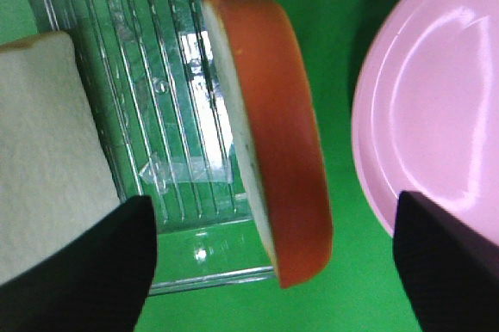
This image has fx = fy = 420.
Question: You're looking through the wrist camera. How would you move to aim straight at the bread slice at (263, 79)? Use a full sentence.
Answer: Lining up the fingers on the bread slice at (263, 79) means moving them 3 millimetres to the left and 41 millimetres up.

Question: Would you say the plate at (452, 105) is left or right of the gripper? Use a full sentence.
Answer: To grasp the plate, the jaws have to slide right.

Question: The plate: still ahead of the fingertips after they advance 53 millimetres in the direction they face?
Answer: Yep

